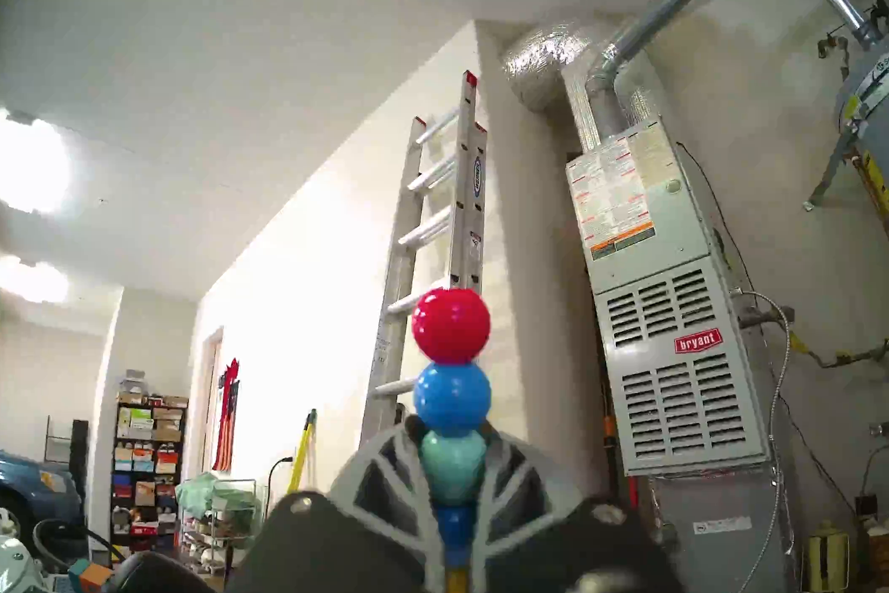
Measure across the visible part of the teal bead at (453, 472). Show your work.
Real size ≈ 1.7 cm
Edge pixels: (453, 437), (453, 504)
Apparent size = 504 - 437 = 67 px
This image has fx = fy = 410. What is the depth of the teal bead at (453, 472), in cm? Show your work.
Depth = focal length × real size / apparent size = 410 × 1.7 / 67 = 10.4 cm
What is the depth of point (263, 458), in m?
2.541
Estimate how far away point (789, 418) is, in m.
1.314
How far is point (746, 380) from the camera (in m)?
0.874
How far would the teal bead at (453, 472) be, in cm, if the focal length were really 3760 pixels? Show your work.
Depth = focal length × real size / apparent size = 3760 × 1.7 / 67 = 95.4 cm
